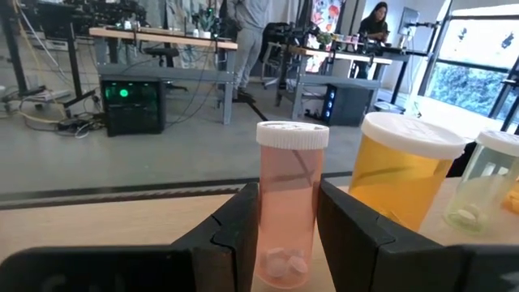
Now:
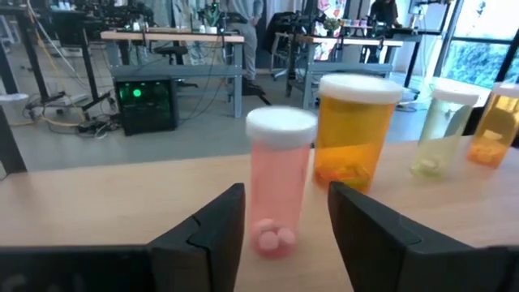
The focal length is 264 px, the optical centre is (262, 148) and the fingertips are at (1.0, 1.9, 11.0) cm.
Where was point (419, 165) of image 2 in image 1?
[455, 214]
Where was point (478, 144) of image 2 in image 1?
[510, 190]
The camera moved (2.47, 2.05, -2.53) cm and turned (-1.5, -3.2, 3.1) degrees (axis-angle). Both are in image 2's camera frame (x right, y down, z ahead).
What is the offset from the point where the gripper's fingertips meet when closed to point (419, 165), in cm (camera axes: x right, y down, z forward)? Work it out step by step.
Same point in image 1: (455, 214)
Lens distortion: small
Without the rotation = (455, 214) rotated by (1.5, 3.2, -3.1) degrees = (481, 198)
Parallax in x = 481 − 419 = 62 px
Pixels from centre = 481 − 262 = 219 px
Depth = (focal length × move right − pixels from centre × move ahead) / parallax = (264 × 2.47 − 219 × (-2.53)) / 62 = (652.08 − (-554.07)) / 62 = 1206.15 / 62 = 19.5 cm
Right of the camera ≈ 11.8 cm
Down from the camera ≈ 1.2 cm
From the fingertips = (right, down, depth) − fingertips = (11.8, 1.2, 19.5) − (1.0, 1.9, 11.0) = (10.8, -0.7, 8.5) cm
If I closed now, would that point be between the fingertips? no
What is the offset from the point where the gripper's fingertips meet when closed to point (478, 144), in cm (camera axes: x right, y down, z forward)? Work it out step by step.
Same point in image 1: (510, 190)
Lens distortion: small
Without the rotation = (510, 190) rotated by (1.5, 3.2, -3.1) degrees = (540, 171)
Parallax in x = 540 − 478 = 62 px
Pixels from centre = 540 − 262 = 278 px
Depth = (focal length × move right − pixels from centre × move ahead) / parallax = (264 × 2.47 − 278 × (-2.53)) / 62 = (652.08 − (-703.34)) / 62 = 1355.42 / 62 = 21.9 cm
Right of the camera ≈ 18.2 cm
Down from the camera ≈ -0.3 cm
From the fingertips = (right, down, depth) − fingertips = (18.2, -0.3, 21.9) − (1.0, 1.9, 11.0) = (17.2, -2.2, 10.9) cm
If I closed now, would that point be between the fingertips? no
